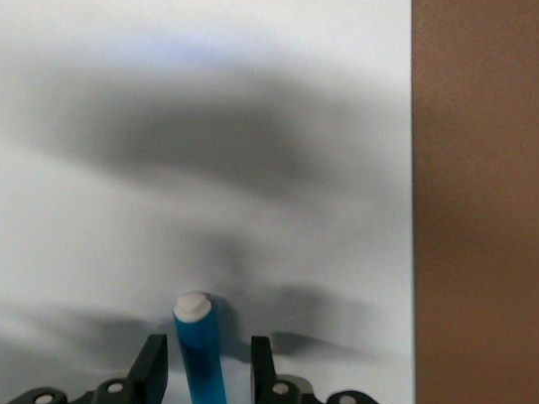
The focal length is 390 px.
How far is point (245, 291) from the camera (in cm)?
15.9
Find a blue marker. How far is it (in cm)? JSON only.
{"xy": [196, 320], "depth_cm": 14.9}
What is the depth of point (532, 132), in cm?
13.8
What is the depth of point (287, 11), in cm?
12.4
